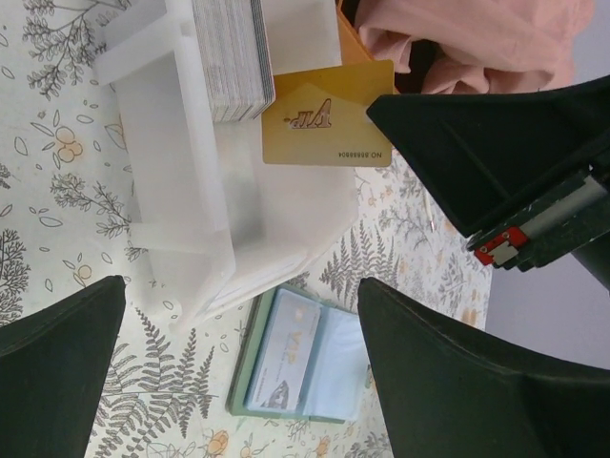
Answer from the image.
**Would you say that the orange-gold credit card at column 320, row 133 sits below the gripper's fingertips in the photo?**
no

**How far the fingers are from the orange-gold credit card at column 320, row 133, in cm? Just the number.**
11.9

